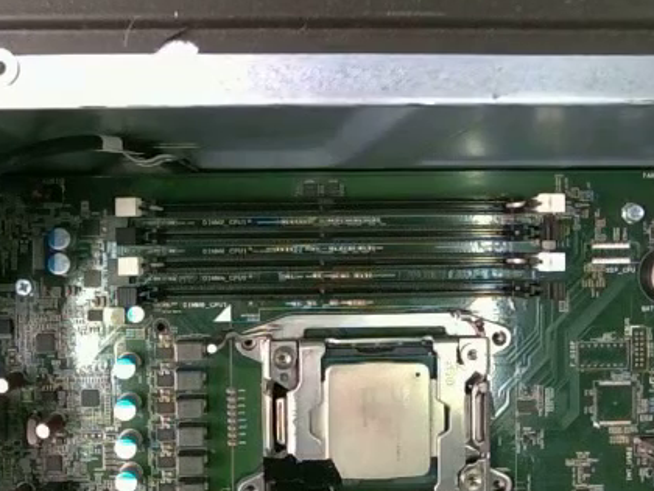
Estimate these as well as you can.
1. Which sits closer to the camera, the spot at (352,371) or the spot at (24,19), in this frame? Answer in JSON.
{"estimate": "spot at (24,19)"}
2. From the camera, how far is the spot at (335,437)? Give it in inches. Answer in JSON.
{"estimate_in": 8.8}
3. Measure how much further back the spot at (273,240) is relative to the spot at (471,16). Give it in inches. Answer in JSON.
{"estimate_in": 5.7}
4. How far is the spot at (273,240) from the spot at (335,437)? Give it in inches. Answer in JSON.
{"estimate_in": 2.9}
5. How far is the spot at (363,399) from the spot at (634,460)? Give it in inches. Answer in JSON.
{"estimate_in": 4.3}
6. camera to the spot at (634,460) distance pls
Give it in inches. Answer in JSON.
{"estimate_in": 9.7}
7. Straight-line distance, the spot at (24,19) to the spot at (471,16)? Give it in inches. Answer in JSON.
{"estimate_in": 2.3}
8. What's the depth of the spot at (363,399) in this frame? Give it in inches. Answer in JSON.
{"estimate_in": 8.8}
